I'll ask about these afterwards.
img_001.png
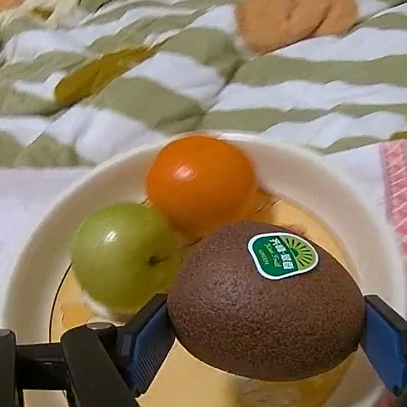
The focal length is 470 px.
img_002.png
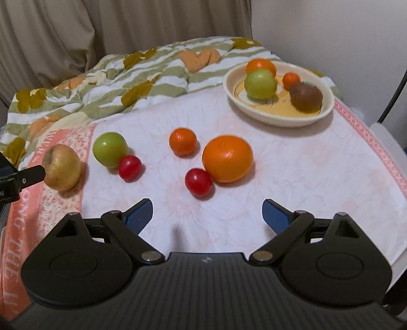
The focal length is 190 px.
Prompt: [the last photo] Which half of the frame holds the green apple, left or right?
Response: left

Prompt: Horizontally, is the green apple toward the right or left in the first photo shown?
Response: left

